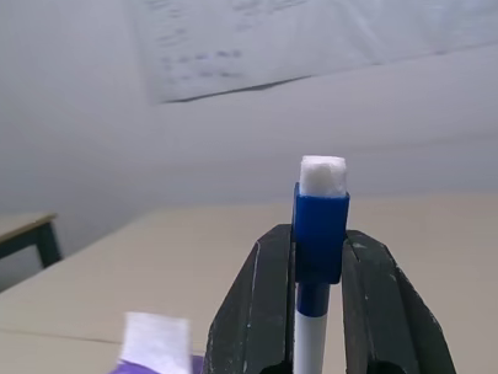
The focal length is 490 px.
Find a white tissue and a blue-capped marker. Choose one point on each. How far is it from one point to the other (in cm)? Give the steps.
White tissue: pixel (155, 345), depth ≈ 41.4 cm
Blue-capped marker: pixel (322, 193), depth ≈ 11.3 cm
Difference across the image ≈ 16.3 cm
Depth difference = 41.4 − 11.3 = 30.1 cm
Distance = √(difference across the image² + depth difference²) = √(16.3² + 30.1²) = 34.2 cm
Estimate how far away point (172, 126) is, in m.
1.58
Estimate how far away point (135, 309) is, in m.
0.70
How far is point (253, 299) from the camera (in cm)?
9.3
